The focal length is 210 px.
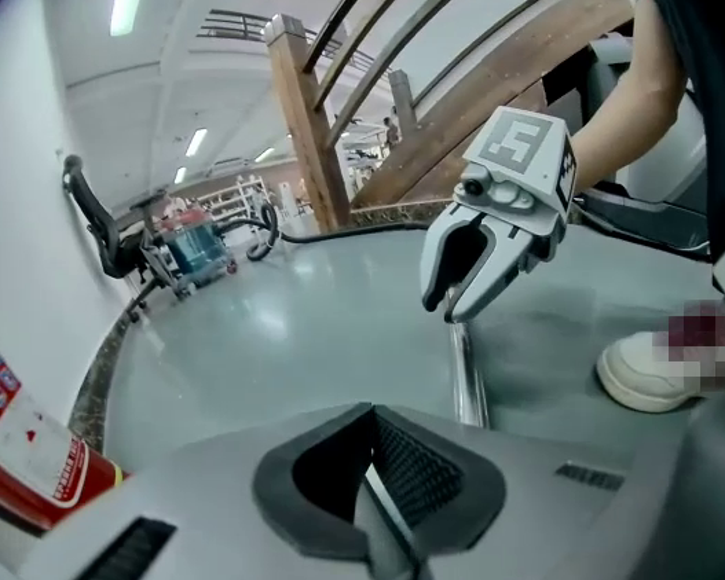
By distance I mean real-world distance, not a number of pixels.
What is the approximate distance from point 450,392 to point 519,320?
0.600 feet

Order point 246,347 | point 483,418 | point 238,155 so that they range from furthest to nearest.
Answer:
point 238,155, point 246,347, point 483,418

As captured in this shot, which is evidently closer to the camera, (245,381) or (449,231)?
(449,231)

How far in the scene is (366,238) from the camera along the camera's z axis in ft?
3.304

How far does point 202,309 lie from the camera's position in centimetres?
72.9

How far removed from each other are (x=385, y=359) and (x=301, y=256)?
0.837 meters

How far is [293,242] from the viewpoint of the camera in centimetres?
130.1

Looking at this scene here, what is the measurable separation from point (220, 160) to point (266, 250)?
6248 millimetres

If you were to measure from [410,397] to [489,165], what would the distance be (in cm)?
26.3

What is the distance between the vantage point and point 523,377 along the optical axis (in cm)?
20.6

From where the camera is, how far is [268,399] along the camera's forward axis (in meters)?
0.280

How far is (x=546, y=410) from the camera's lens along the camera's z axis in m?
0.160

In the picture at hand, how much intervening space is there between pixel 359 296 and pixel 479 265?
35.3 centimetres

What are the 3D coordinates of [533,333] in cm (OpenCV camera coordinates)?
(26.3, 6.3, 25.9)

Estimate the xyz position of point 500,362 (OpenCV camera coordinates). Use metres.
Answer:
(0.186, 0.096, 0.237)

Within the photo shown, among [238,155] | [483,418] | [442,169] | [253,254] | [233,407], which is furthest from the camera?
[238,155]

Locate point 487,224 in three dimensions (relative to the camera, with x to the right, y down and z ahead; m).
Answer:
(0.114, -0.062, 0.170)

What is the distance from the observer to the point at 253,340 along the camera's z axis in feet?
1.442

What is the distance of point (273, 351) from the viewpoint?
0.387m

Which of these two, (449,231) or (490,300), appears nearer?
(490,300)

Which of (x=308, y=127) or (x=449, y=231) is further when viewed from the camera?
(x=308, y=127)

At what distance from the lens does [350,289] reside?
54.5 cm

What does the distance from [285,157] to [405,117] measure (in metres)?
5.203
